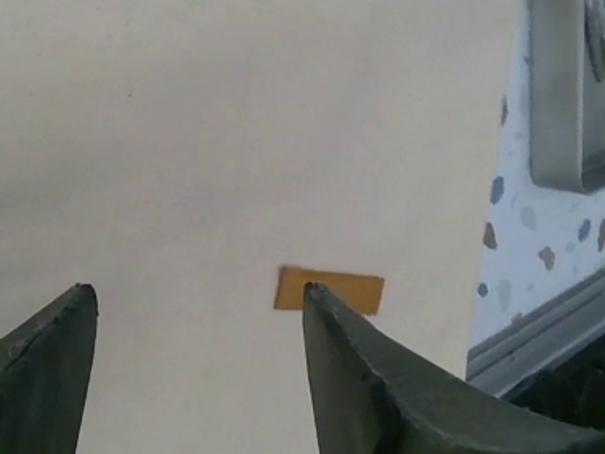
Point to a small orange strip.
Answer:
(329, 289)

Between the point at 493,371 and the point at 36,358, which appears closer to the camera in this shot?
the point at 36,358

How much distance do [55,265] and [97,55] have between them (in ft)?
0.240

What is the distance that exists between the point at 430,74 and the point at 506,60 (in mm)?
57

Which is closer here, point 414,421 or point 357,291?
point 414,421

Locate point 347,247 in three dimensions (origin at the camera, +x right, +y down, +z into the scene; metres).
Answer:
(0.020, 0.009, 0.292)

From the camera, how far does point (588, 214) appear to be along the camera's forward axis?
0.423 m

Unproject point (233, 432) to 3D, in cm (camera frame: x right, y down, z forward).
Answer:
(-3.0, 8.8, 27.1)

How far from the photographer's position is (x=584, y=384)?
42.8 cm

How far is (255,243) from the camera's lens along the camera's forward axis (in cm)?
25.9

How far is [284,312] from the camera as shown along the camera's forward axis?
27.6cm

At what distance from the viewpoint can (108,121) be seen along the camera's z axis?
0.688 ft

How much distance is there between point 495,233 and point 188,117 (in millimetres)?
207

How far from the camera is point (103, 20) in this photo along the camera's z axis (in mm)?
202

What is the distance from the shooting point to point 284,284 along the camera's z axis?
0.272 metres

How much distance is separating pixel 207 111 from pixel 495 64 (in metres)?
0.170

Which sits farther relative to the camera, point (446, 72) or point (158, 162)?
point (446, 72)

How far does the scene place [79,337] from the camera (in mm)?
126
